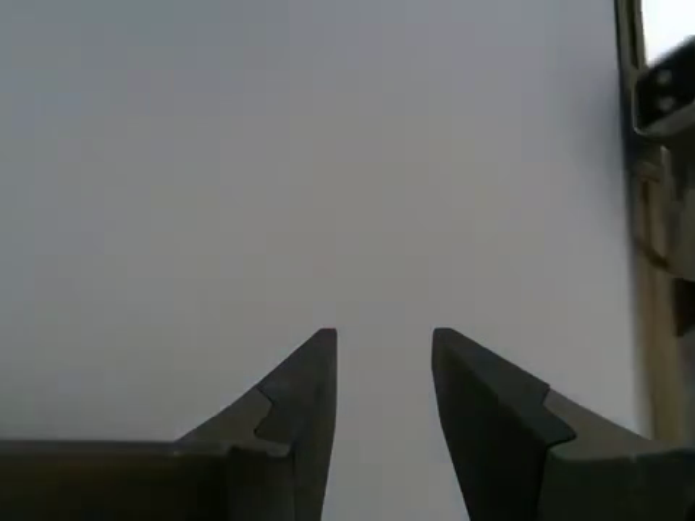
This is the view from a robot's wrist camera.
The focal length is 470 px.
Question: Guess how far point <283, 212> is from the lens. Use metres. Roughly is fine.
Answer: 0.23

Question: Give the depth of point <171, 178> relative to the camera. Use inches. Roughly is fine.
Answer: 9

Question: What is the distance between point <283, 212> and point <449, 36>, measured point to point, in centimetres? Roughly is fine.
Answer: 15

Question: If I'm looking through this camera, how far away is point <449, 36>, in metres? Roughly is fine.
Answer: 0.28

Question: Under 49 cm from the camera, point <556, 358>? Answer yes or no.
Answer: yes

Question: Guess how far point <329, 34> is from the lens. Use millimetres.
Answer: 266

